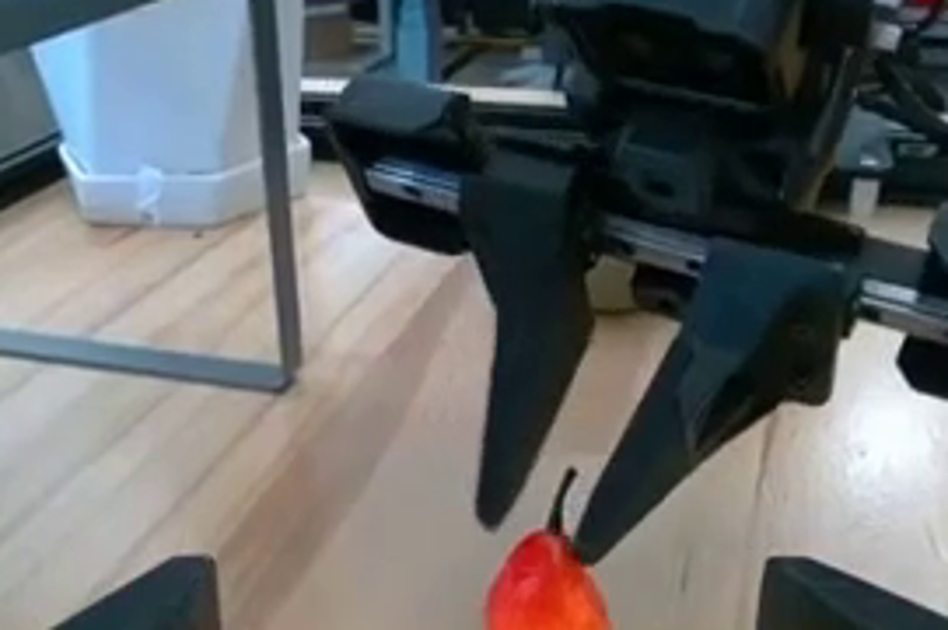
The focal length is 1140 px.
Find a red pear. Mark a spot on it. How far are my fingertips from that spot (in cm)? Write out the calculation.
Where the fingertips would meet: pixel (499, 617), depth ≈ 11.0 cm
Red pear: pixel (550, 614), depth ≈ 25.7 cm
Forward = object depth − fingertip depth = 25.7 − 11.0 = 14.7 cm
Right of the fingertips ≈ 2.5 cm
Down from the fingertips ≈ 2.5 cm
Distance = √(forward² + right² + down²) = √(14.7² + 2.5² + 2.5²) = 15.1 cm
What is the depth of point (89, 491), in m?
0.35
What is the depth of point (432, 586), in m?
0.30
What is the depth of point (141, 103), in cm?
52.8
